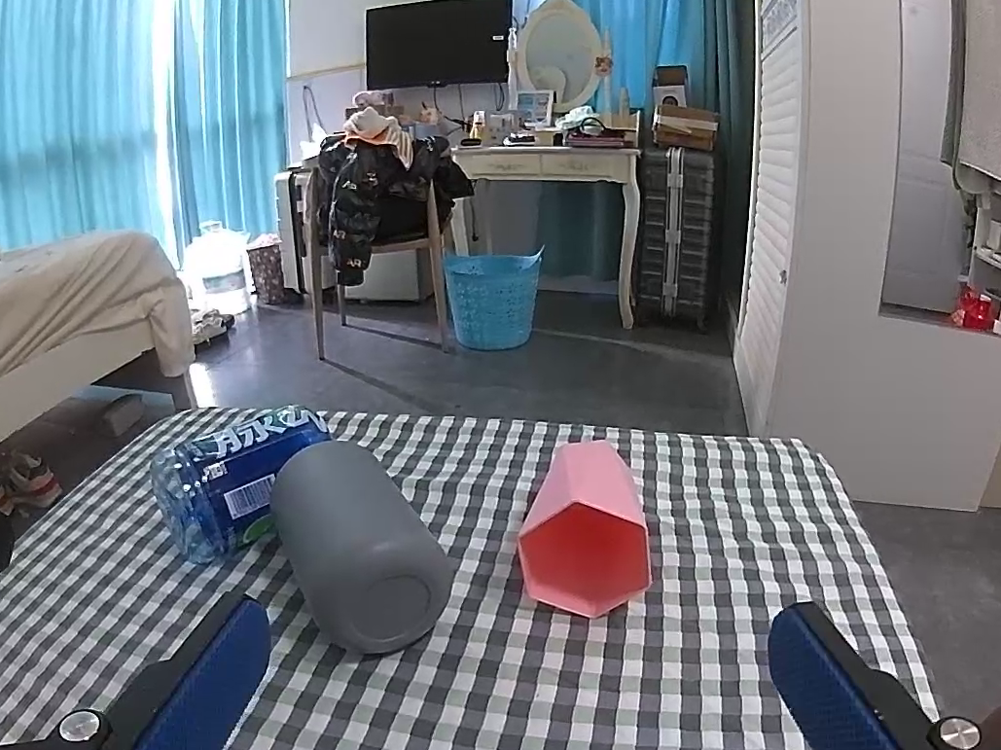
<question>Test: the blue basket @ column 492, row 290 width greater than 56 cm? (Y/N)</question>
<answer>N.</answer>
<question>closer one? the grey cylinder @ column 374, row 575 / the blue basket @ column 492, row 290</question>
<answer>The grey cylinder.</answer>
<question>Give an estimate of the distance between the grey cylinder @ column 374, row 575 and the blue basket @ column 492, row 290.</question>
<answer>182.4 cm.</answer>
